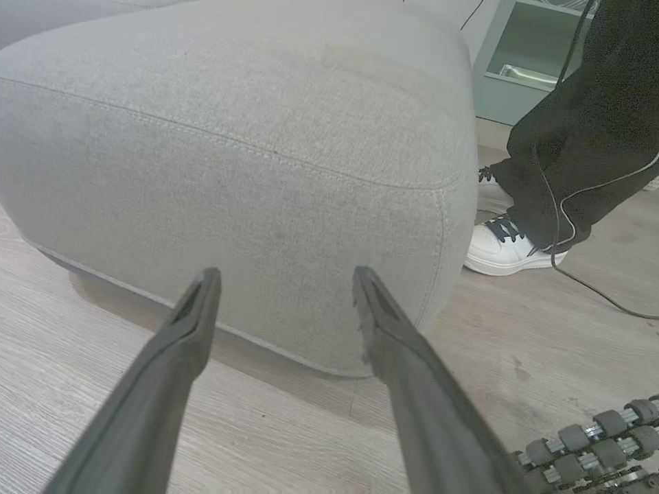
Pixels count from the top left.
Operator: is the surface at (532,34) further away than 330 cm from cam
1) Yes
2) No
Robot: 2
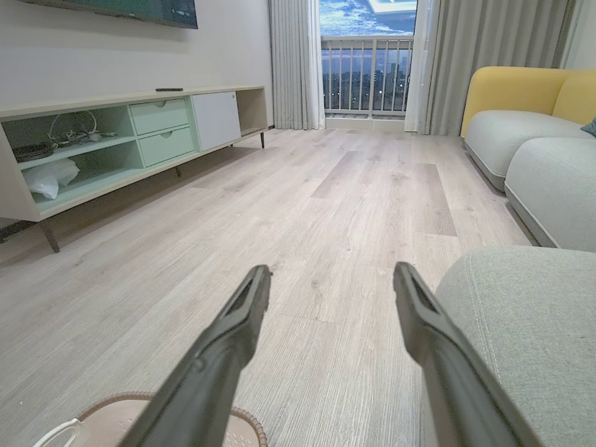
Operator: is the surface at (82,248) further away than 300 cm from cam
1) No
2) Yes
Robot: 1
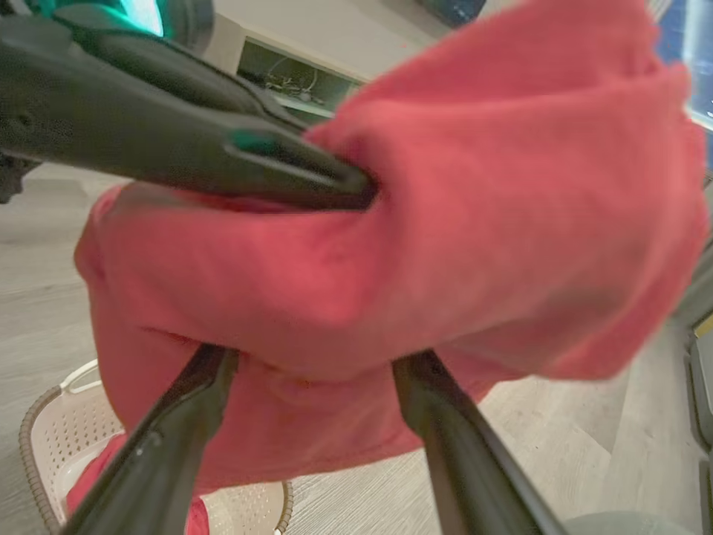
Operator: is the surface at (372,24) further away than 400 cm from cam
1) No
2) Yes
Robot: 1
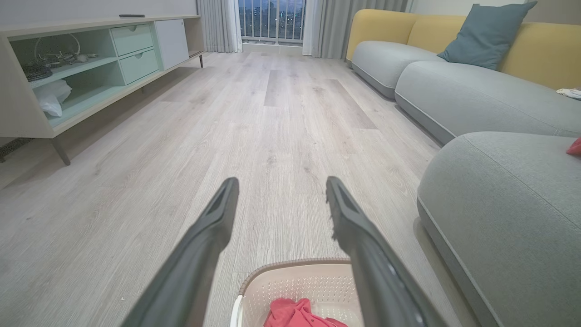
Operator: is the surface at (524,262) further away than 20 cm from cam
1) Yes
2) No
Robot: 1
